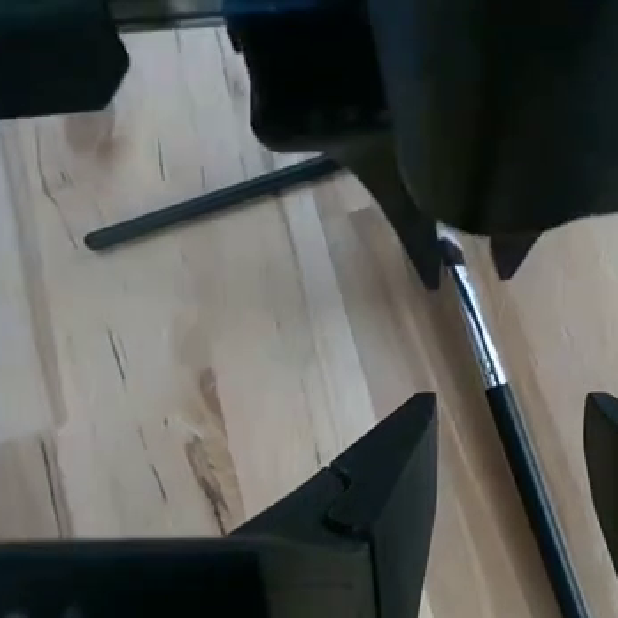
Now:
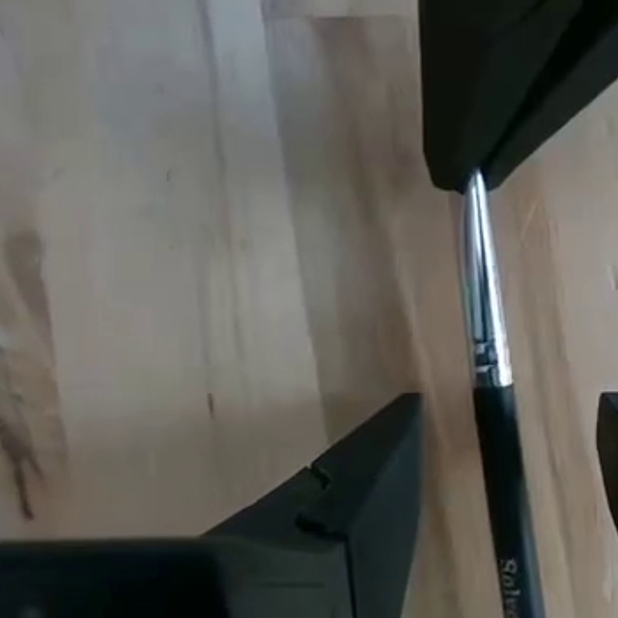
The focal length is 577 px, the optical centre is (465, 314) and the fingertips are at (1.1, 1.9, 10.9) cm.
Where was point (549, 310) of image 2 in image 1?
[525, 364]
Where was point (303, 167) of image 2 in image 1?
[353, 297]
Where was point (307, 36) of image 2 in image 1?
[345, 223]
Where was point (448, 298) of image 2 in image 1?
[454, 368]
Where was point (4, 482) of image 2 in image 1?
[209, 517]
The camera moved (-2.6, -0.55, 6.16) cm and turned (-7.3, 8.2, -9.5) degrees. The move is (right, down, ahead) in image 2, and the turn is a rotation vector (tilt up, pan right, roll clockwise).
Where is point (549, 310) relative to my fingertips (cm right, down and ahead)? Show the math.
Same point in image 1: (525, 364)
Lens distortion: small
With the camera's turn undone = (525, 364) rotated by (7.3, -8.2, 9.5) degrees = (439, 293)
Shift in x = 439 - 549 = -110 px
Pixels from centre = 439 - 465 = -26 px
Depth = (focal length * move right - pixels from centre * move ahead) / shift = (577 * (-2.6) - (-26) * 6.16) / (-110) = (-1500.2 - (-160.16)) / (-110) = -1340.04 / (-110) = 12.2 cm
Right of the camera = (x - centre x) * depth / focal length = (549 - 465) * 12.2 / 577 = 1.8 cm
Down from the camera = (y - centre y) * depth / focal length = (310 - 314) * 12.2 / 577 = -0.1 cm
From the fingertips = (right, down, depth) - fingertips = (1.8, -0.1, 12.2) - (1.1, 1.9, 10.9) = (0.7, -2.0, 1.3) cm
Would closing now pinch that exact spot? no
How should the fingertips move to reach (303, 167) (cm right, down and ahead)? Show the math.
Same point in image 1: (353, 297)
Lens distortion: small
With the camera's turn undone = (353, 297) rotated by (7.3, -8.2, 9.5) degrees = (273, 194)
Shift in x = 273 - 303 = -30 px
Pixels from centre = 273 - 465 = -192 px
Depth = (focal length * move right - pixels from centre * move ahead) / shift = (577 * (-2.6) - (-192) * 6.16) / (-30) = (-1500.2 - (-1182.72)) / (-30) = -317.48 / (-30) = 10.6 cm
Right of the camera = (x - centre x) * depth / focal length = (303 - 465) * 10.6 / 577 = -3.0 cm
Down from the camera = (y - centre y) * depth / focal length = (167 - 314) * 10.6 / 577 = -2.7 cm
From the fingertips = (right, down, depth) - fingertips = (-3.0, -2.7, 10.6) - (1.1, 1.9, 10.9) = (-4.1, -4.6, -0.3) cm
Would closing now pinch that exact spot? no
